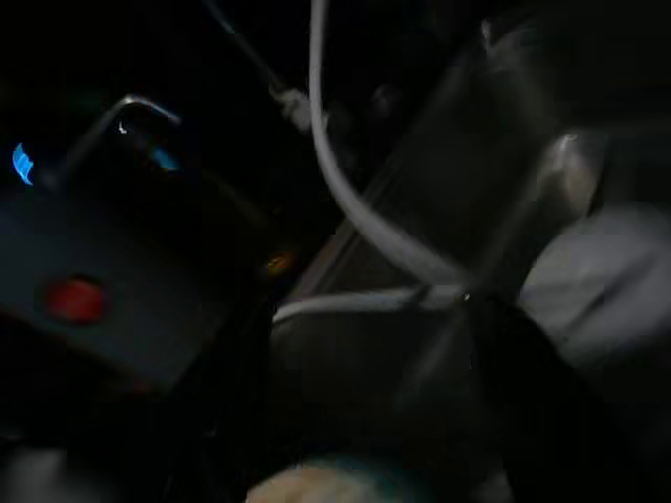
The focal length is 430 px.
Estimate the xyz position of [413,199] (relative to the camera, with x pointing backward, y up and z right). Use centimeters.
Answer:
(-48.6, 5.7, 8.4)

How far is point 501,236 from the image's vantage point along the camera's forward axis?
0.545 metres

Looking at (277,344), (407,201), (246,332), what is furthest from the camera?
(407,201)

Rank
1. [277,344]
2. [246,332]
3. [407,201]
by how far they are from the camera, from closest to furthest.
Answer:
[246,332], [277,344], [407,201]

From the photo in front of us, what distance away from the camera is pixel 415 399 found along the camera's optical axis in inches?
17.41

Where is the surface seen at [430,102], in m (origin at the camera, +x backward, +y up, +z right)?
(-0.521, 0.181, 0.111)

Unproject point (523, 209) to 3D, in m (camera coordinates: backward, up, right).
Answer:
(-0.556, 0.053, 0.241)

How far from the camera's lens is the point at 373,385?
432 mm

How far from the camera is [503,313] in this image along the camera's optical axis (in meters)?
0.093

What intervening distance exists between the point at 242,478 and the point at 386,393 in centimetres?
38.8

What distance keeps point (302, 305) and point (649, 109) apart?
0.421m

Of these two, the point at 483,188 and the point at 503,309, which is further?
the point at 483,188

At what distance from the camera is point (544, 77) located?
0.503 meters

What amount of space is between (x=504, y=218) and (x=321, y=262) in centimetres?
26.0

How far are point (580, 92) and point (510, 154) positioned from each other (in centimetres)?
10.1

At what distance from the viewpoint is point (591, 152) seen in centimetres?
52.2

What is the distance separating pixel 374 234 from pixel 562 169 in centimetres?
37.3

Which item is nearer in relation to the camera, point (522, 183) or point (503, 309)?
point (503, 309)

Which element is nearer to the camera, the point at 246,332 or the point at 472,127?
the point at 246,332

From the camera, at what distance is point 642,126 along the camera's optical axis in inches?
18.51

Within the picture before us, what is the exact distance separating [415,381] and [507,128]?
33.0 centimetres

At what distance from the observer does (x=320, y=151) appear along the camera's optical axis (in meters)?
0.368

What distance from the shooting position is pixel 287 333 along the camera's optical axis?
1.316 feet
